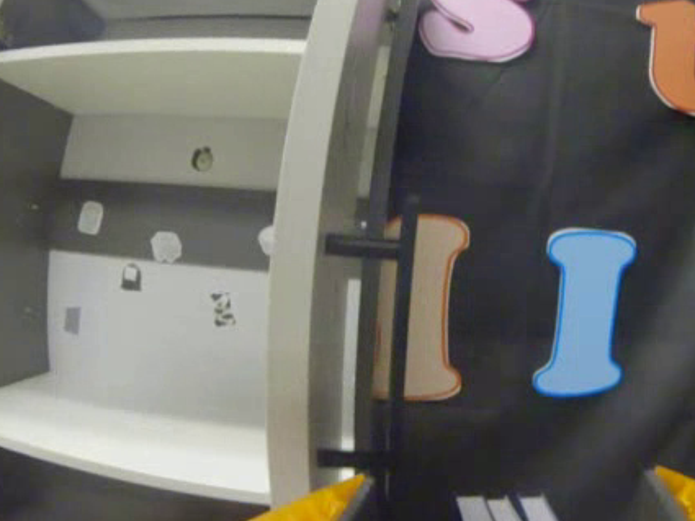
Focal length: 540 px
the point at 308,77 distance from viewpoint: 198 millimeters.
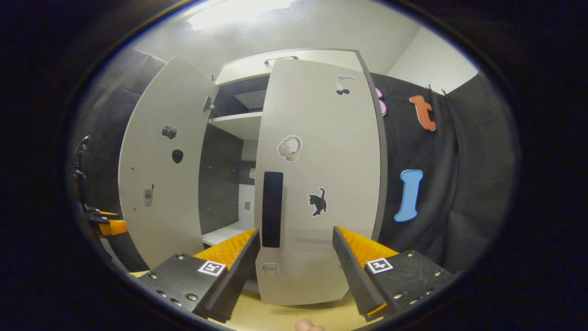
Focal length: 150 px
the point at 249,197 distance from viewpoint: 657 millimeters.
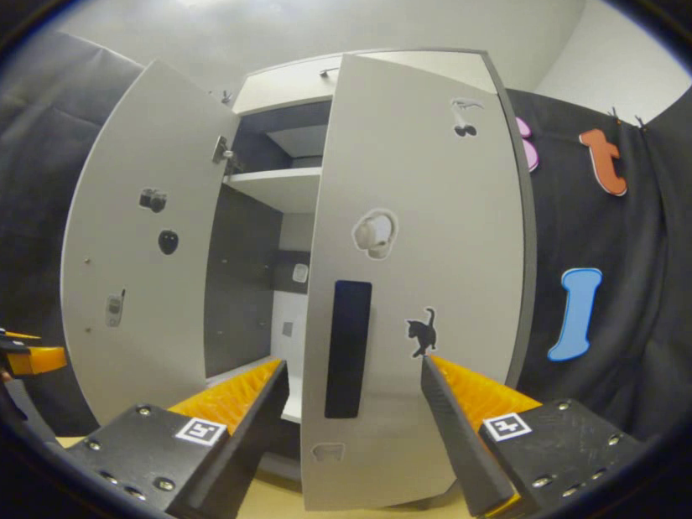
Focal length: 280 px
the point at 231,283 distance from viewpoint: 532 millimeters.
